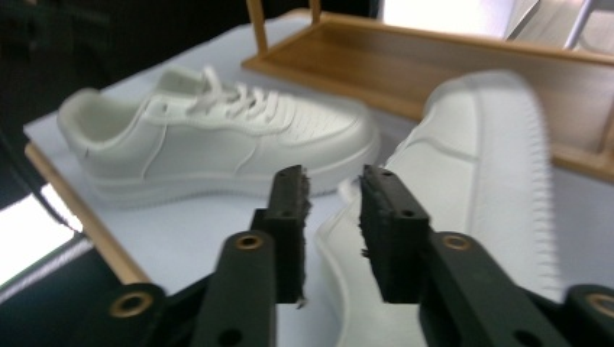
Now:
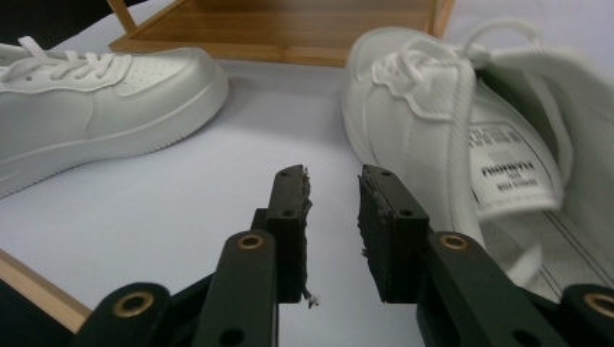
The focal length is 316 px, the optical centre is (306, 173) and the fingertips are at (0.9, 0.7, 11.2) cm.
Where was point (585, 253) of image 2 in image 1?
out of view
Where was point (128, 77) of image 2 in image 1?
[293, 126]
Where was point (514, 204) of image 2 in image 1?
out of view
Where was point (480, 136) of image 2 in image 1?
out of view
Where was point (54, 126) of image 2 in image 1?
[212, 159]
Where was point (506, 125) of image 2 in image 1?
out of view
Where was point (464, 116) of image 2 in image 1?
out of view
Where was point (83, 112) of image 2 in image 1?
[244, 152]
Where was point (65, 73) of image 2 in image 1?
[238, 112]
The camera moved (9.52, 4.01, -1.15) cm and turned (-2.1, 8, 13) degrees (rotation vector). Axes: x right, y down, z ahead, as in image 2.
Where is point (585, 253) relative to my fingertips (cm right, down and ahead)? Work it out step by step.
Same point in image 1: out of view, so can't triangulate
Depth ≈ 15.8 cm
Right of the camera ≈ 14.1 cm
Down from the camera ≈ 4.1 cm
Offset = (right, down, depth) - fingertips = (14.1, 4.1, 15.8) - (0.9, 0.7, 11.2) = (13.2, 3.4, 4.6) cm
Between the fingers? no
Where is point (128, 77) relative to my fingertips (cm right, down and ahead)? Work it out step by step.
Same point in image 1: (293, 126)
Lens distortion: small
Corrected for the turn = (293, 126) rotated by (2.1, -8, -13) degrees = (237, 123)
Shift in x = 237 - 128 = 109 px
Pixels from centre = 237 - 306 = -69 px
Depth = (focal length × move right - pixels from centre × move ahead) / shift = (316 × 9.52 - (-69) × (-1.15)) / 109 = (3008.32 - 79.35) / 109 = 2928.97 / 109 = 26.9 cm
Right of the camera ≈ -15.3 cm
Down from the camera ≈ -8.3 cm
Offset = (right, down, depth) - fingertips = (-15.3, -8.3, 26.9) - (0.9, 0.7, 11.2) = (-16.2, -9.0, 15.7) cm
Between the fingers? no
